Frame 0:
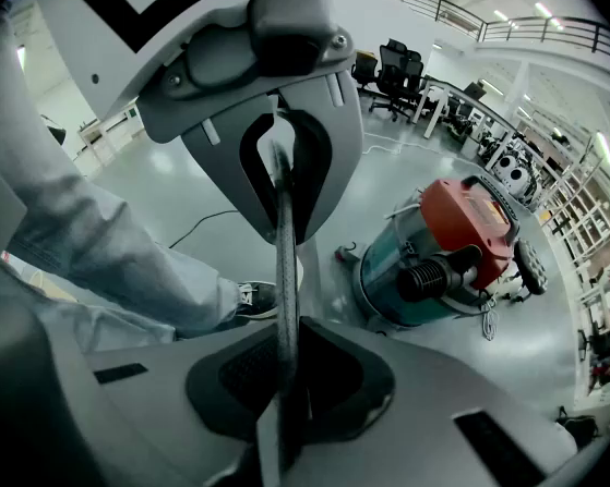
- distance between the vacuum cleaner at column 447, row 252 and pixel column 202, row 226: 31.0 in
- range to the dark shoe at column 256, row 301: 18.5 in
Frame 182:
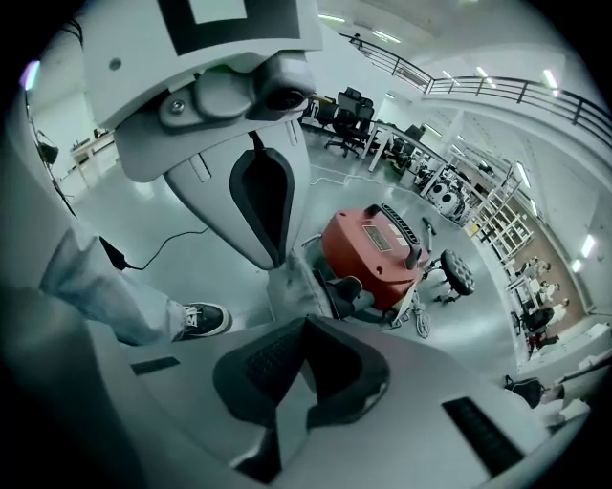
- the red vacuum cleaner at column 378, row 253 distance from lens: 8.4 in
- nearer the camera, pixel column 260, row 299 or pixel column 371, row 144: pixel column 260, row 299
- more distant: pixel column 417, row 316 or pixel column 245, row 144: pixel column 417, row 316
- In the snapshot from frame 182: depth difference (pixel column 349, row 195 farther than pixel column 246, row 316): 31.4 in
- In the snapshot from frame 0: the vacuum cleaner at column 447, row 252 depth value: 8.0 in
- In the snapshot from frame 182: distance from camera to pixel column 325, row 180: 52.3 in
